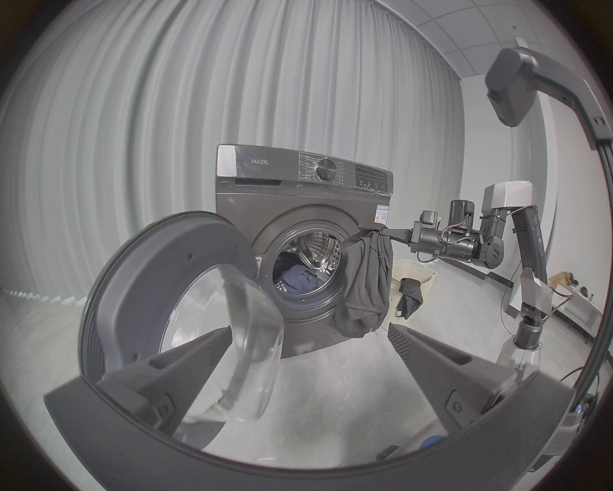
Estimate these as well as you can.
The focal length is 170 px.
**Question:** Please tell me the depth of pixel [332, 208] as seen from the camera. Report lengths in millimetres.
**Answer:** 512

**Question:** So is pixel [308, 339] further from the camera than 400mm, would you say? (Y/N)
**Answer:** Y.

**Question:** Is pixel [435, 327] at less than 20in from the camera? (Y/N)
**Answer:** N.

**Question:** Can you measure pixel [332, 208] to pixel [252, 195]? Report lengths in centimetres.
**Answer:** 24.5

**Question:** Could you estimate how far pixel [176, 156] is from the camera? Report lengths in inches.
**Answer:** 26.4

